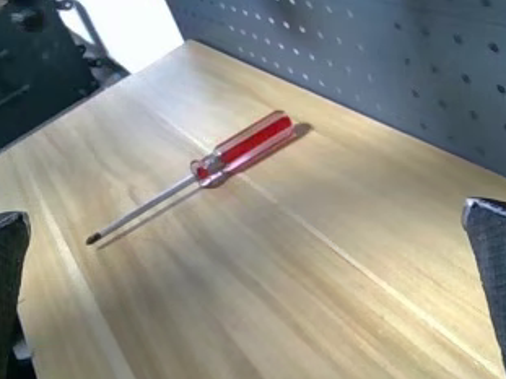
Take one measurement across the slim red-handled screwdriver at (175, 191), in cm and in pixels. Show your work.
Actual size ≈ 17.6 cm
Edge pixels: (93, 243), (290, 120)
Size in pixels = sqrt((290 - 93)^2 + (243 - 120)^2) = 232 px
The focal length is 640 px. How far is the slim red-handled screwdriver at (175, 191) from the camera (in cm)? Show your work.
Depth = focal length * actual size / size in pixels = 640 * 17.6 / 232 = 48.6 cm
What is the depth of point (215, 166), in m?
0.48
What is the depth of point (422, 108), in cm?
39.9
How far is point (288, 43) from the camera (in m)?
0.53
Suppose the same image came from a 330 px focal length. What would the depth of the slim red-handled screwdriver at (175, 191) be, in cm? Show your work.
Depth = focal length * actual size / size in pixels = 330 * 17.6 / 232 = 25.0 cm
